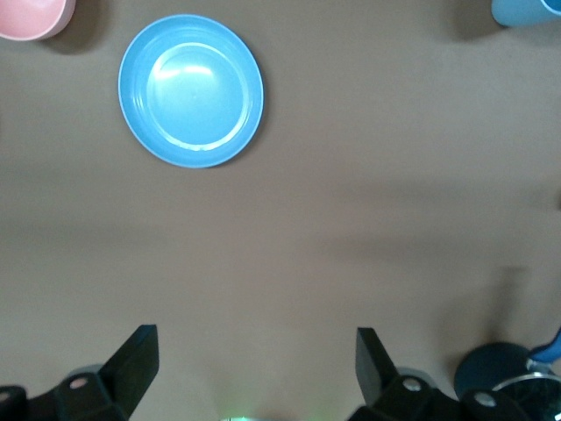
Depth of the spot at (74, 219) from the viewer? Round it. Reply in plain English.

From the lens, the spot at (74, 219) is about 21 inches away.

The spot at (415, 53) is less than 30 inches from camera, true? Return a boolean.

True

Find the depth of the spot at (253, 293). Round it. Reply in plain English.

The photo places the spot at (253, 293) at a depth of 23 inches.

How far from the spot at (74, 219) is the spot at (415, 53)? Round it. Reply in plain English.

The spot at (74, 219) lies at a distance from the spot at (415, 53) of about 23 inches.

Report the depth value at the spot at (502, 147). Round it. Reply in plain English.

Along the camera's viewing axis, the spot at (502, 147) is 20 inches out.

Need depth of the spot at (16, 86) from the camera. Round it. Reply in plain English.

From the lens, the spot at (16, 86) is about 19 inches away.

